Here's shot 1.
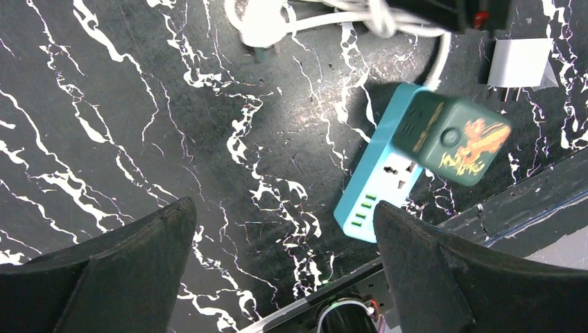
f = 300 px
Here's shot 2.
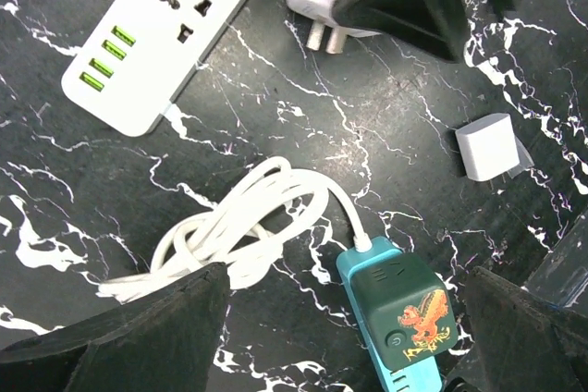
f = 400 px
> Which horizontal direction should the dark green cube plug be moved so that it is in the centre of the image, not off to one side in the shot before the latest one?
left
